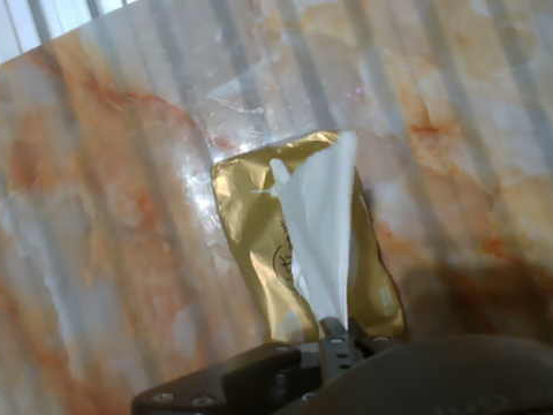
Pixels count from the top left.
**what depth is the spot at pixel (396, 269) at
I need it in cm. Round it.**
37

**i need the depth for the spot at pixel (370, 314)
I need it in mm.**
321

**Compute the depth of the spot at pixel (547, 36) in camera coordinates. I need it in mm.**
366

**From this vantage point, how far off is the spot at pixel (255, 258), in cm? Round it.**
32

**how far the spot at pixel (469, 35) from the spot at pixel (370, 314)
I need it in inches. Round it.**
8

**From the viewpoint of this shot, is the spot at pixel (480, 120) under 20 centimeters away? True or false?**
false

